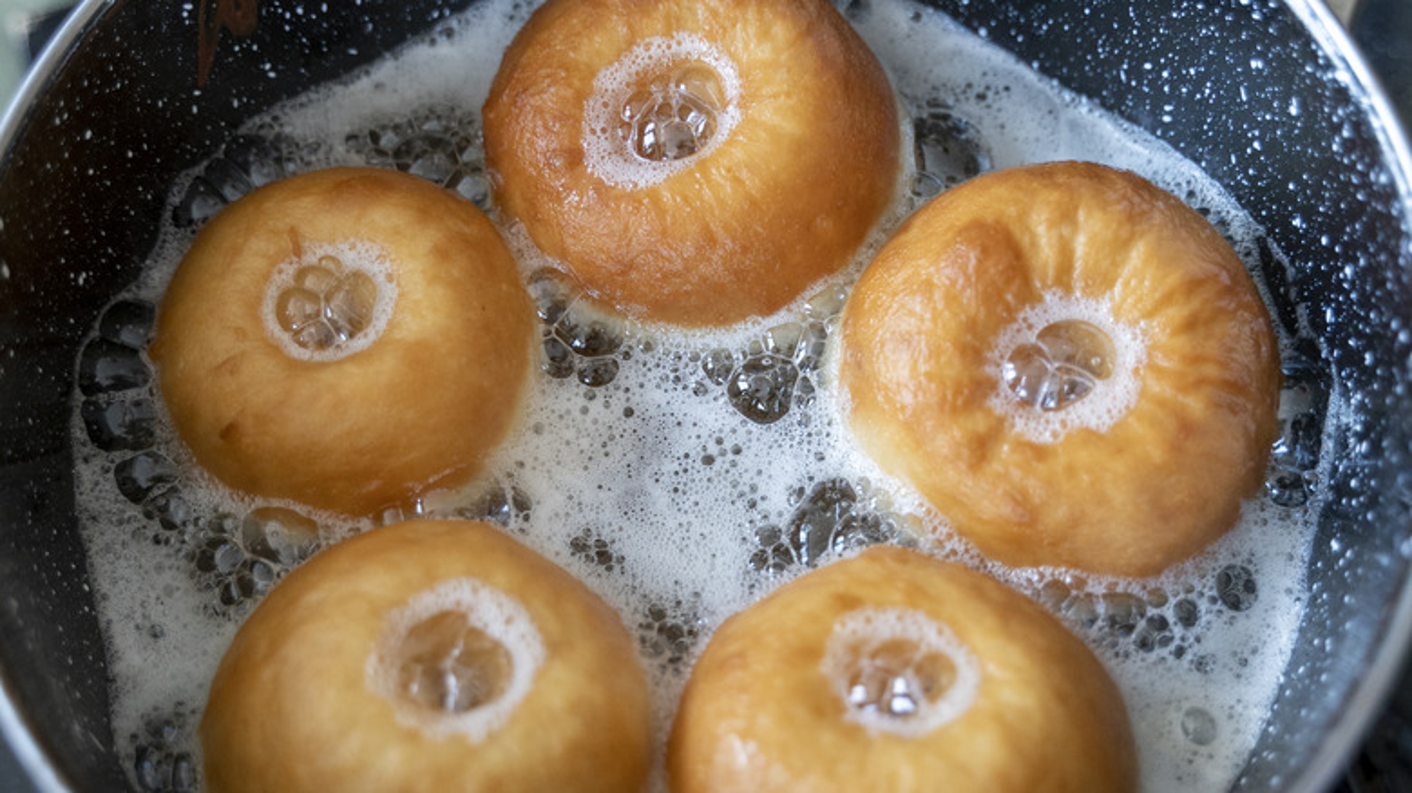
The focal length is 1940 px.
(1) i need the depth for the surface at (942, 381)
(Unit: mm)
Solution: approx. 357 mm
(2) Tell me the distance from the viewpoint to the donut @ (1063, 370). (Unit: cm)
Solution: approx. 36.2 cm
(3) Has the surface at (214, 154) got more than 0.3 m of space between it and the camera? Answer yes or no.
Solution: yes
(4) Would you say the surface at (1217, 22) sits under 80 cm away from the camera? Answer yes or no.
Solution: yes
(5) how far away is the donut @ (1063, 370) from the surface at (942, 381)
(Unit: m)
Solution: approx. 0.024 m
